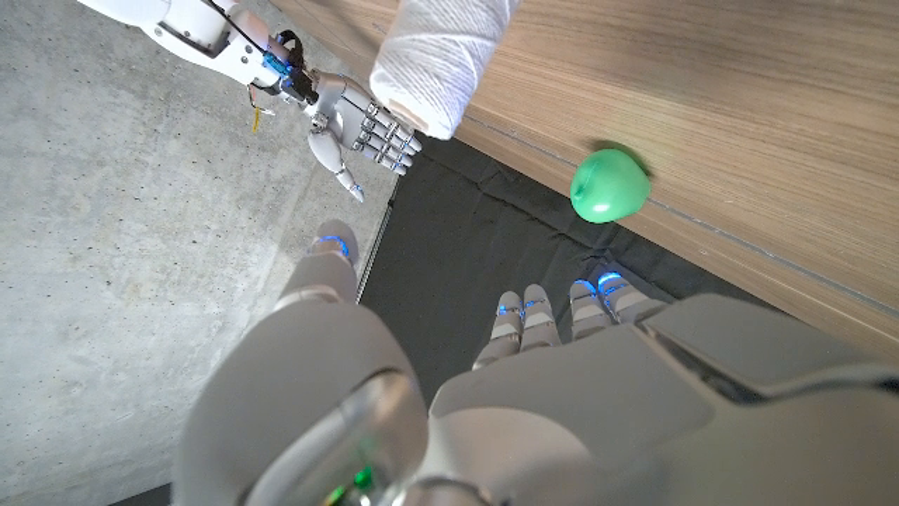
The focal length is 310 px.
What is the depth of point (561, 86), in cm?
27.6
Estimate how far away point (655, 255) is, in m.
0.69
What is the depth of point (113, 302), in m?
0.80
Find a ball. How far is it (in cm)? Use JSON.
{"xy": [611, 186], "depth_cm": 31.1}
